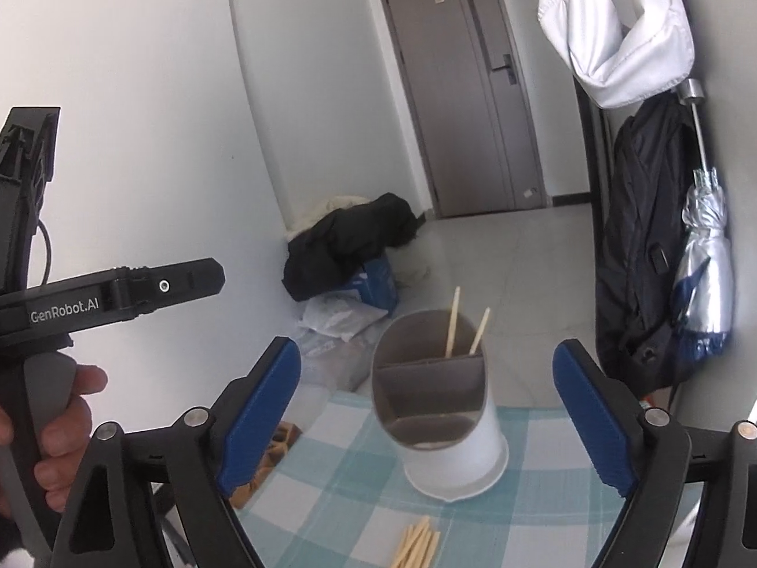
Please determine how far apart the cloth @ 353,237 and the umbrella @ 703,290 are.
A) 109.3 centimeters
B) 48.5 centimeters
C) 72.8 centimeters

A

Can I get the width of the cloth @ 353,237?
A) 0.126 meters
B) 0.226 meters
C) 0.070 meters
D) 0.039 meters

B

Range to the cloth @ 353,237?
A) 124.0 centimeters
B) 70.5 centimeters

A

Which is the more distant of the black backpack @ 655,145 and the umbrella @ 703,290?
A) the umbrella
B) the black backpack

B

